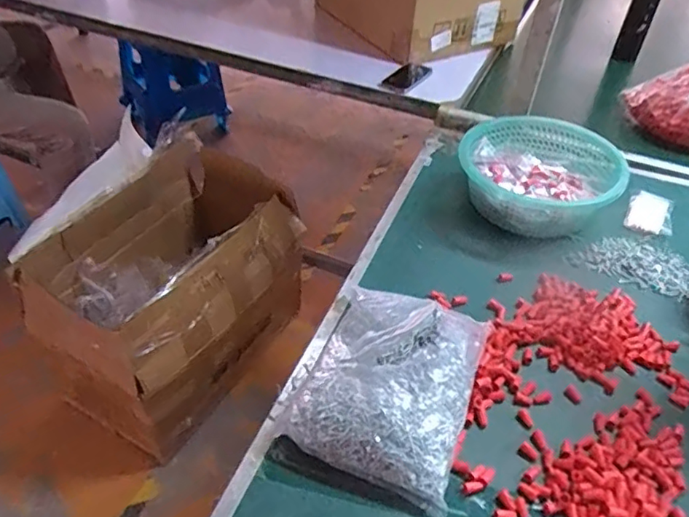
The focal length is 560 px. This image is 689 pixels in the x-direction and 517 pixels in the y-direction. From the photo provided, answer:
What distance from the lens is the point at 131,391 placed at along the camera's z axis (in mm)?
1184

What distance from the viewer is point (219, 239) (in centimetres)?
132.0

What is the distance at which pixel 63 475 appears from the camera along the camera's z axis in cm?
140.8

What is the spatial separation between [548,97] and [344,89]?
1174 millimetres

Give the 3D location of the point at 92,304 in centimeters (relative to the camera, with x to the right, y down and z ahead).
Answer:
(-63.2, 11.6, 141.3)

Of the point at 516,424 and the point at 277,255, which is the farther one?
the point at 277,255

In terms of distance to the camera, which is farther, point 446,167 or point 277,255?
point 277,255

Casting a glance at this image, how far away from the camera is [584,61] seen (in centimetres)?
214.0

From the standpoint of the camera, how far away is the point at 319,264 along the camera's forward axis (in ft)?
5.43

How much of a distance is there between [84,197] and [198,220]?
15.08 inches

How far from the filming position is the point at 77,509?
1.35 metres

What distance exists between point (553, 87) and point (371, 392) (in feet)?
6.27

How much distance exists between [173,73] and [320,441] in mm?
2108

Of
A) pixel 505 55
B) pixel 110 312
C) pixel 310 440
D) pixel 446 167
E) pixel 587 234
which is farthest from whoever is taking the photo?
pixel 505 55

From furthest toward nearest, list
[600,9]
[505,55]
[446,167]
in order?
[600,9] > [505,55] > [446,167]

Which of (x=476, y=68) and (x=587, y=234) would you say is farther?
(x=476, y=68)

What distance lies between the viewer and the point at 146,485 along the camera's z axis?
1379 mm

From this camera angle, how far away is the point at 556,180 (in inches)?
38.66

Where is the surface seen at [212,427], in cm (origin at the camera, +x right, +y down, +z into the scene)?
(-34.3, 43.8, 146.6)

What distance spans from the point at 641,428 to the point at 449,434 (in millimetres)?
246

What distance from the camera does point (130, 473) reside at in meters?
1.39

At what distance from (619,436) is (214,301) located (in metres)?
0.90

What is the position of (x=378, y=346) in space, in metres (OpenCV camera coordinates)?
(0.042, 0.109, 0.698)
